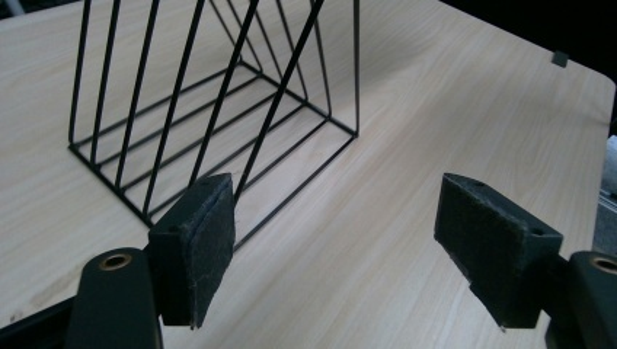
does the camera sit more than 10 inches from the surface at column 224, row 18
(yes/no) Yes
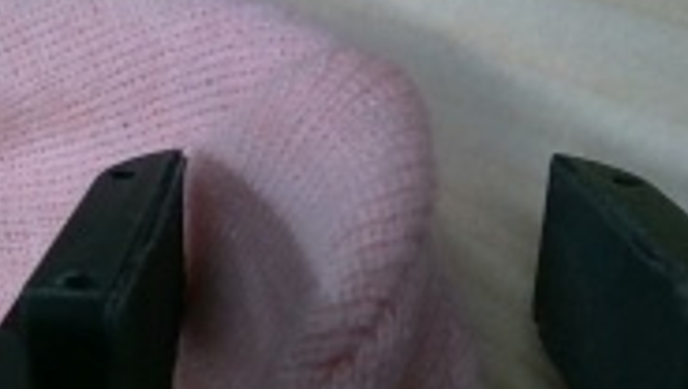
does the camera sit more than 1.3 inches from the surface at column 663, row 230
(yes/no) Yes
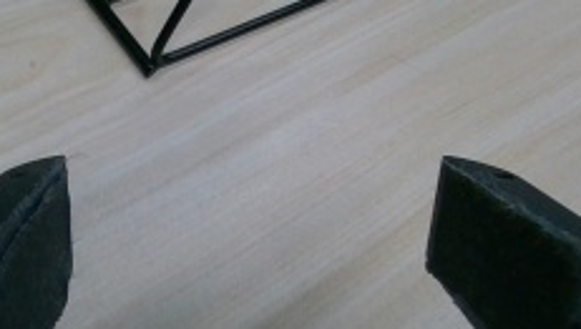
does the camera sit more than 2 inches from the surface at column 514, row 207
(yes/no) Yes
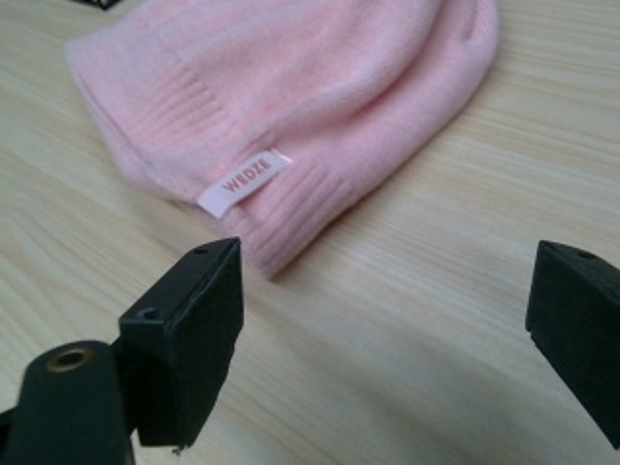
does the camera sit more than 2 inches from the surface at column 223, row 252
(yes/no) Yes
